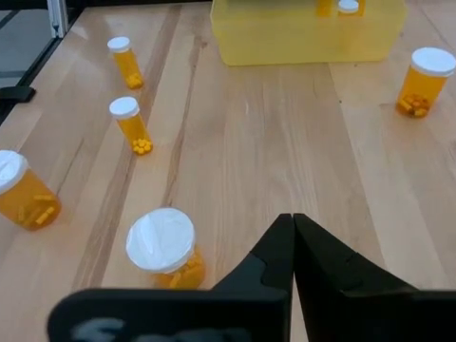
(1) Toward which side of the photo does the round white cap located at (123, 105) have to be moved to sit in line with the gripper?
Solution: right
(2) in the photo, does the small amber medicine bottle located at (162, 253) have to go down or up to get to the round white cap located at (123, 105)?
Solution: up
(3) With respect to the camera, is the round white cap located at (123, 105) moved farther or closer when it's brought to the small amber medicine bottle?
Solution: closer
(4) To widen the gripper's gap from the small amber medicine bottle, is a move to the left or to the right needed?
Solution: right
